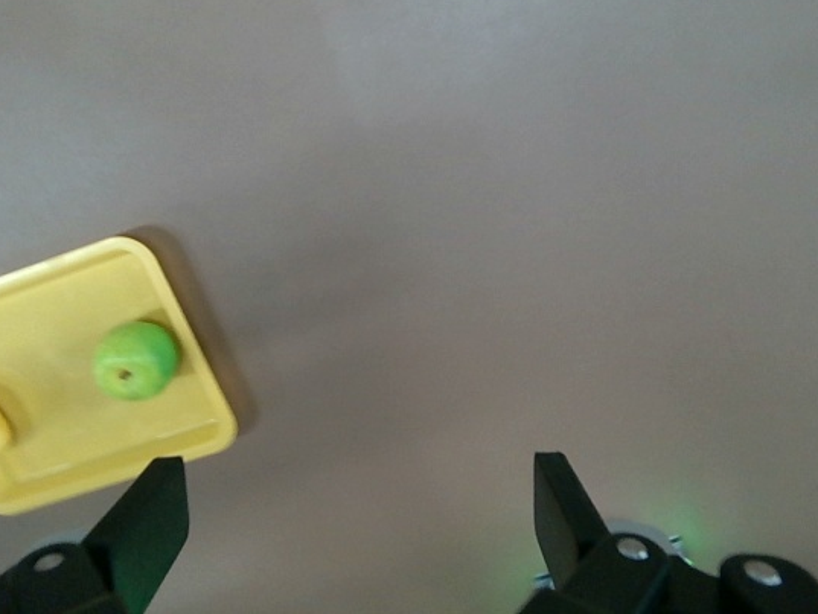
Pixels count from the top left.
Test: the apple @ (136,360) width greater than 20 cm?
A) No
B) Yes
A
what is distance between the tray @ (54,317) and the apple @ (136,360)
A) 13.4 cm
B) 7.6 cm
A
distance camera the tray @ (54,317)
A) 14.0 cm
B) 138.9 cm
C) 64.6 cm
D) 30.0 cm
C
